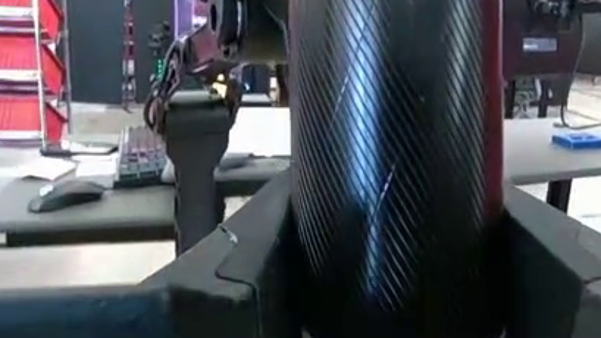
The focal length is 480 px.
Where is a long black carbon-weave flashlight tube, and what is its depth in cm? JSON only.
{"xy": [396, 34], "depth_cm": 7.1}
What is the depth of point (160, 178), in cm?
100.0
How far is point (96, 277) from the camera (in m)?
2.135
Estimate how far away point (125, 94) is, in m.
4.173
